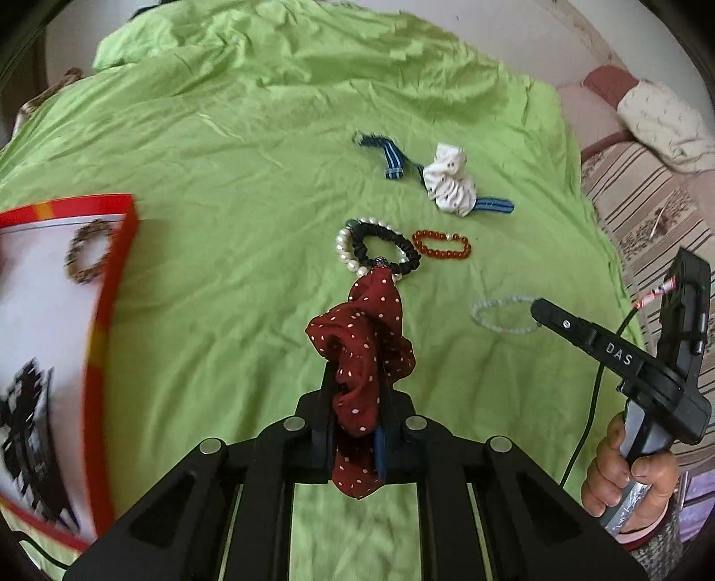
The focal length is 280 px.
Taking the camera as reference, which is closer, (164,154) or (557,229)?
(164,154)

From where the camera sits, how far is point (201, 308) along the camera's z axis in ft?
0.541

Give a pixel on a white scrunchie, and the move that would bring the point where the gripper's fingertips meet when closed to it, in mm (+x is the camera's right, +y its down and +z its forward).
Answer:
(449, 188), offset (107, -160, 151)

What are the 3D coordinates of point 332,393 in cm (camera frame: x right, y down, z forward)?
(-0.8, 3.2, 8.7)

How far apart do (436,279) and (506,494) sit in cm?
21.5

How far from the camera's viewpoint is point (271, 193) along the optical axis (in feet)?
0.748

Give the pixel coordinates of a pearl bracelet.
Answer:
(343, 250)

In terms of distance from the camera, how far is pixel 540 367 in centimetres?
23.2

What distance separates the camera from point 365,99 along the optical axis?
0.350m

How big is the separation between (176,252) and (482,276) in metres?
0.287

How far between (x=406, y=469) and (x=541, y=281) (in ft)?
1.096

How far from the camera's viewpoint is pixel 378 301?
0.116 metres

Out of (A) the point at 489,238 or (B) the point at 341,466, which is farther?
(A) the point at 489,238

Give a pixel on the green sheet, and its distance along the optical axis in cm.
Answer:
[224, 201], 20.9 cm

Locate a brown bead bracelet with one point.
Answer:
(87,257)

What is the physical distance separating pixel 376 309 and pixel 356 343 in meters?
0.023

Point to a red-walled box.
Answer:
(112, 286)

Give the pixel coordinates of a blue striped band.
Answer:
[389, 157]

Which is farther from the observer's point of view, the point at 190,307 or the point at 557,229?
the point at 557,229

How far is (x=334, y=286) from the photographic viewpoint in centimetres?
20.5

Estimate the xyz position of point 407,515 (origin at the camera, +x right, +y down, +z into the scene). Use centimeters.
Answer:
(3.4, 14.1, 13.6)

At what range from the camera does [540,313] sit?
0.186 meters

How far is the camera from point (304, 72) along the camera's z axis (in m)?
0.331
